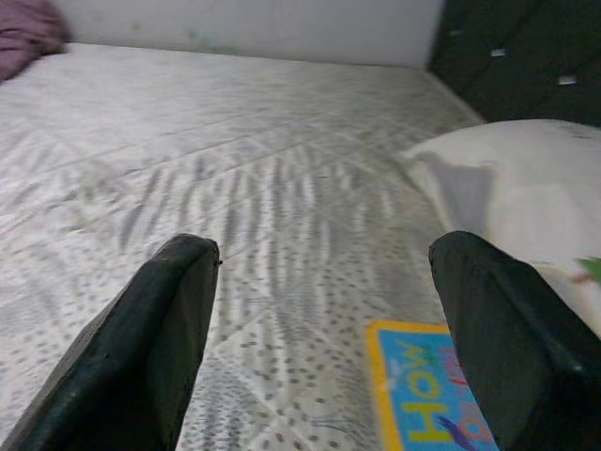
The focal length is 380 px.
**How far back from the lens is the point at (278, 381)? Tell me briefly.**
The distance between the lens and the point at (278, 381) is 39.2 cm.

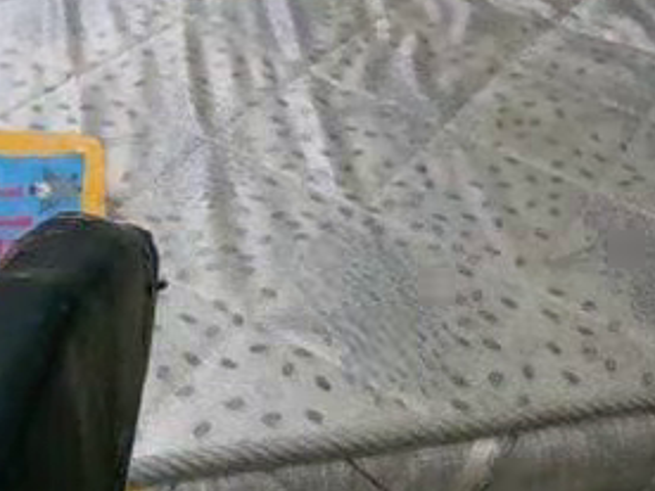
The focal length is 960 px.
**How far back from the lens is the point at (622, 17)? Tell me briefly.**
The distance between the lens and the point at (622, 17) is 72.0 cm.

